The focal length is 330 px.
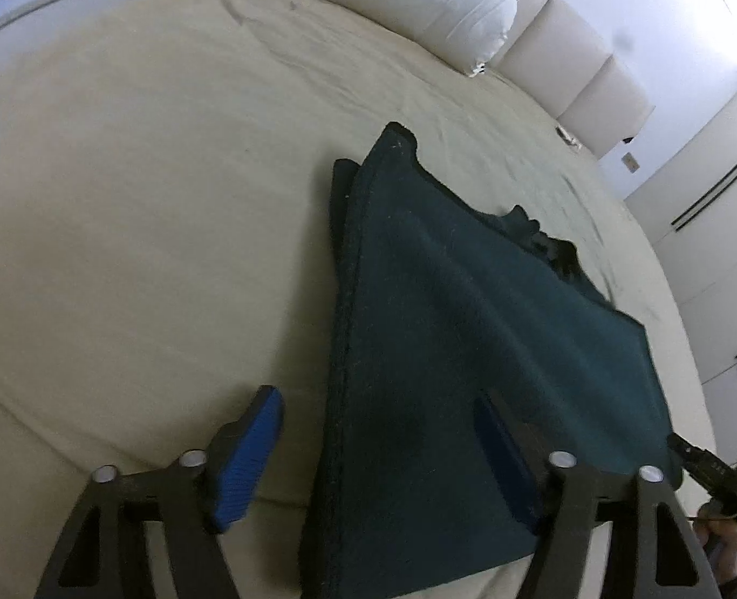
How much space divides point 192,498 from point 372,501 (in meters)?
0.08

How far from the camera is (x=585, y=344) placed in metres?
0.26

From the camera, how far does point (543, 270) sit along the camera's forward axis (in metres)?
0.29

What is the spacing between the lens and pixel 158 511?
54 mm

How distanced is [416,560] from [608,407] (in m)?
0.24

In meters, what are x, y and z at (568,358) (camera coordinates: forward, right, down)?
(0.235, 0.163, 0.047)

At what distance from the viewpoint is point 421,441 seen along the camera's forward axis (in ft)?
0.45

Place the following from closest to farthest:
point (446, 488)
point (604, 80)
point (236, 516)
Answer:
point (236, 516) < point (446, 488) < point (604, 80)

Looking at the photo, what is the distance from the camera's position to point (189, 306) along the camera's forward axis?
0.13 metres

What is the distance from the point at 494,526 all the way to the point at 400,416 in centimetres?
7.9

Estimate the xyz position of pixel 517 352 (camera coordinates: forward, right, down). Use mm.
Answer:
(192, 93, 33)

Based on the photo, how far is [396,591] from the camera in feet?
0.30

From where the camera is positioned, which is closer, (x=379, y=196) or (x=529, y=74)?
(x=379, y=196)

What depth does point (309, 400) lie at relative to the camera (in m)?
0.14

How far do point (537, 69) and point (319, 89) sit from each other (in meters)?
1.85

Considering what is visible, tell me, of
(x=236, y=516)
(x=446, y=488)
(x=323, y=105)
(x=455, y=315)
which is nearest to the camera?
(x=236, y=516)

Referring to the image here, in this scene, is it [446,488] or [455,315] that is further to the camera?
[455,315]

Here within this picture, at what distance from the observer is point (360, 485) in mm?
114

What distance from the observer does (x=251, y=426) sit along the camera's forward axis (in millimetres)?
88

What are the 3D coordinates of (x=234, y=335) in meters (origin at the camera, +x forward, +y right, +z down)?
(0.131, -0.056, 0.015)

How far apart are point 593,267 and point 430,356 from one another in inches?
16.82

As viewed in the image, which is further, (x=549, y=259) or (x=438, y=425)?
(x=549, y=259)

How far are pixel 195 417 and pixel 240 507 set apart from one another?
5.0 centimetres
